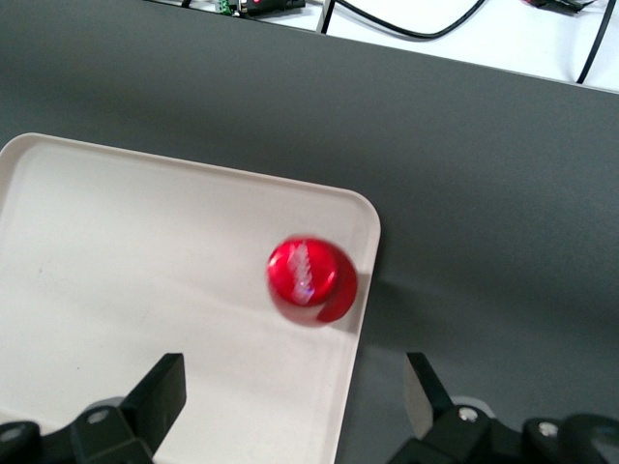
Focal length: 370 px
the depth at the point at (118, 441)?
Around 3.3 inches.

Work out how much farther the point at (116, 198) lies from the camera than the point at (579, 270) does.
Around 2.0 inches.

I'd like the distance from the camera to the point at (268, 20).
Around 15.5 inches.

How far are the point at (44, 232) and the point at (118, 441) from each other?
Around 14.0 inches.

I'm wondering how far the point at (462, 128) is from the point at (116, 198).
Around 12.9 inches.

